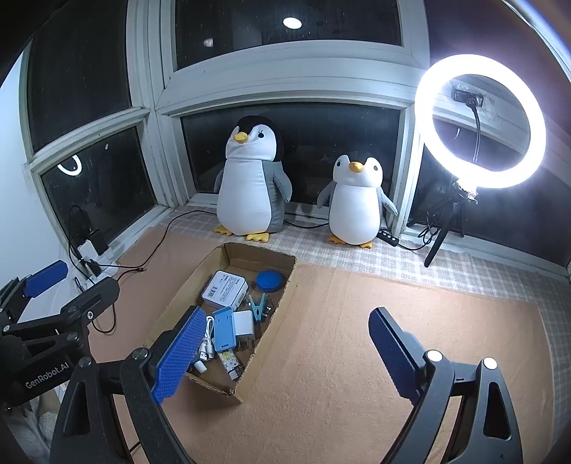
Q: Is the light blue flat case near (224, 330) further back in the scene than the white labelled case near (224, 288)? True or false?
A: False.
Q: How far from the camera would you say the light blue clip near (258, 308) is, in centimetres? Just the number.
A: 36.5
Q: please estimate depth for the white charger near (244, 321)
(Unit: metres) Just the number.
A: 0.336
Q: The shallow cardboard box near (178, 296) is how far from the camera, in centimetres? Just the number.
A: 34.2
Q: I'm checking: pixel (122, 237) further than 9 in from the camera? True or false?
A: True.
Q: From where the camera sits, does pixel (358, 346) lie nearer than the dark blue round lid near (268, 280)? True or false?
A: True.
